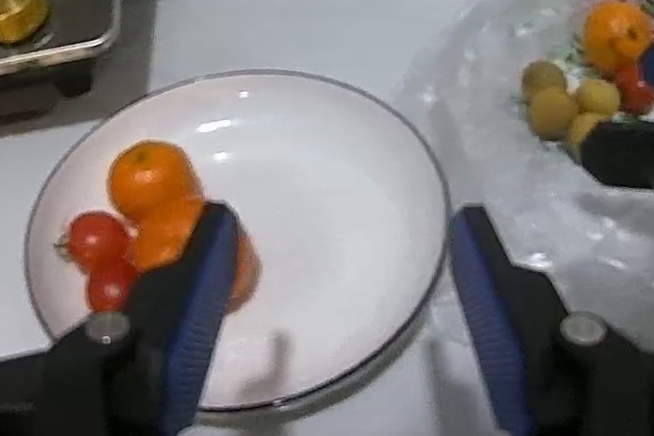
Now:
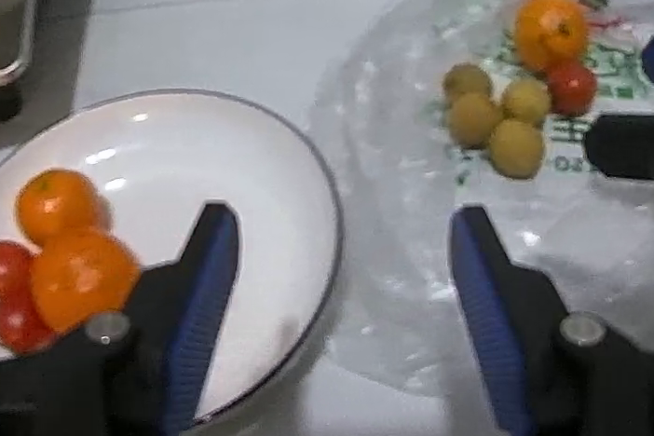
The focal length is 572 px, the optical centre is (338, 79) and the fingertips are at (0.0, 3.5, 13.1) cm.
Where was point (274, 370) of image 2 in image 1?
[385, 343]
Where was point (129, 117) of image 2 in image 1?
[227, 94]
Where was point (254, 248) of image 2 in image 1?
[349, 228]
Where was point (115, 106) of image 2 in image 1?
[209, 84]
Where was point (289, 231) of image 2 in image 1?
[389, 210]
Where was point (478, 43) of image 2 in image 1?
[550, 44]
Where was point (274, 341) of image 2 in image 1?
[378, 314]
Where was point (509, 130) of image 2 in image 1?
[584, 124]
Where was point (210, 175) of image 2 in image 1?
[305, 155]
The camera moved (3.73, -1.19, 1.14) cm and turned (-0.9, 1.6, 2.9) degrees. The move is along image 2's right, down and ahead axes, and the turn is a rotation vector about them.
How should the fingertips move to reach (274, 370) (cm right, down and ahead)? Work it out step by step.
In image 1: (385, 343)
Lens distortion: too large to triangulate
Depth by eye ≈ 16.1 cm
Right of the camera ≈ -2.0 cm
Down from the camera ≈ 9.1 cm
Offset = (right, down, depth) - fingertips = (-2.0, 9.1, 16.1) - (0.0, 3.5, 13.1) = (-2.0, 5.6, 3.0) cm
Between the fingers? no
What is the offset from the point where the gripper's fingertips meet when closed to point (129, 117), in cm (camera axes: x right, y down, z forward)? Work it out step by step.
In image 1: (227, 94)
Lens distortion: too large to triangulate
Depth by eye ≈ 27.4 cm
Right of the camera ≈ -10.6 cm
Down from the camera ≈ 2.0 cm
Offset = (right, down, depth) - fingertips = (-10.6, 2.0, 27.4) - (0.0, 3.5, 13.1) = (-10.6, -1.5, 14.3) cm
Between the fingers? no
